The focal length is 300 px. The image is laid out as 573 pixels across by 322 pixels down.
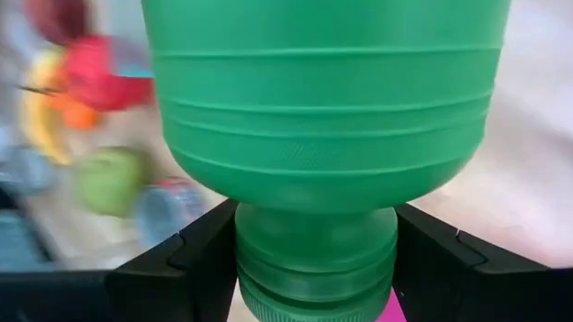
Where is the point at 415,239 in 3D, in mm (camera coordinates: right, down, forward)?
(34, 21, 77)

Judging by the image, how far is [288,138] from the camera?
5.2 centimetres

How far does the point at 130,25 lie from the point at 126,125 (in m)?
0.119

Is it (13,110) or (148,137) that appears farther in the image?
(13,110)

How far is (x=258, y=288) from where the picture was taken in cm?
7.9

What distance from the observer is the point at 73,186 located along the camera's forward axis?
1.519 ft

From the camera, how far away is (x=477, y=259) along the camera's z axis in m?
0.061

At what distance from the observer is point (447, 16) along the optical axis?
47 mm

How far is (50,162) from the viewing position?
482mm

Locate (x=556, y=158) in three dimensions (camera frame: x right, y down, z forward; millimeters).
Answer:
(165, -2, 181)

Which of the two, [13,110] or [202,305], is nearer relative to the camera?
[202,305]

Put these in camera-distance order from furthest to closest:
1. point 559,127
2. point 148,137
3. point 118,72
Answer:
point 148,137
point 118,72
point 559,127

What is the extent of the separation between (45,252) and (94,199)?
0.360 metres

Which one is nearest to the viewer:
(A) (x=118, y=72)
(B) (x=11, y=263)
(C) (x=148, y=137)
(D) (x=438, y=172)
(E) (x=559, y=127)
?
(D) (x=438, y=172)

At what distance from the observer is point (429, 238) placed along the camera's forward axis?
0.233ft

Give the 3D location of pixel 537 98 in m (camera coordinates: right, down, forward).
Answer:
(0.153, -0.038, 0.180)

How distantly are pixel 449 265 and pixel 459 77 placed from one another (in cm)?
4.0

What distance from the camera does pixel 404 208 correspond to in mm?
89

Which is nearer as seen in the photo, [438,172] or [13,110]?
[438,172]

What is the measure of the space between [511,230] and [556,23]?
0.423 feet

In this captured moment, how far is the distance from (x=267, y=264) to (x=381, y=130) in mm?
44

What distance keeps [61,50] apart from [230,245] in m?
0.440

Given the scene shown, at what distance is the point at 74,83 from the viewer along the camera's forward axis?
0.942ft
